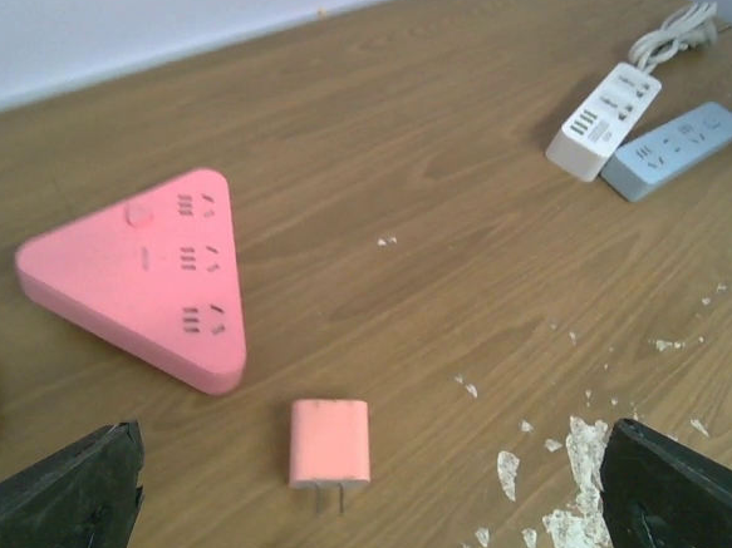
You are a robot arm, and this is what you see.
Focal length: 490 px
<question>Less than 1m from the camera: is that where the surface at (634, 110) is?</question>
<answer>yes</answer>
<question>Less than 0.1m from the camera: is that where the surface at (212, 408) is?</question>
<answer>no</answer>
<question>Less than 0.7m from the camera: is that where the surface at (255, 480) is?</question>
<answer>yes</answer>
